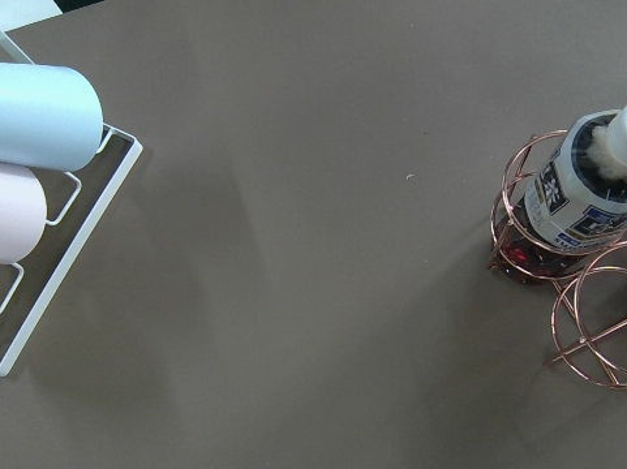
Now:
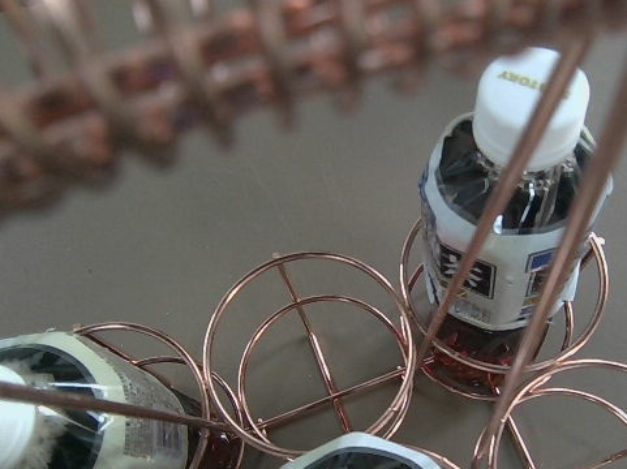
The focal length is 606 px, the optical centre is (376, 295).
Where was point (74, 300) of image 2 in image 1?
[419, 152]
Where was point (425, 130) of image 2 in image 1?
out of view
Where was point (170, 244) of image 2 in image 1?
[477, 107]
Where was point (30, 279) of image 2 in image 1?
[382, 140]
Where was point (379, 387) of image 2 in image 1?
out of view
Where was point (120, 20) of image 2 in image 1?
out of view
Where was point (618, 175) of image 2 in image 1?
out of view
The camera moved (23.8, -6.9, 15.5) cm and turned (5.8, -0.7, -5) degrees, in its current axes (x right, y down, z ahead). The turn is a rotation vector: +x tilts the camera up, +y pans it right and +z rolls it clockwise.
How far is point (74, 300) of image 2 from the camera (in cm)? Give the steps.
Same point in image 1: (419, 152)
Lens distortion: small
With the camera's turn undone = (419, 152) rotated by (-5.8, 0.7, 5) degrees = (435, 220)
Disparity in x = 435 - 74 = 361 px
Pixels from centre = 435 - 376 = 59 px
Depth = (focal length * move right - pixels from centre * move ahead) / disparity = (606 * 23.8 - 59 * 15.5) / 361 = (14422.8 - 914.5) / 361 = 13508.3 / 361 = 37.4 cm
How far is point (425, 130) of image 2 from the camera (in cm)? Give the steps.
Same point in image 1: out of view, so can't triangulate
Depth ≈ 41.4 cm
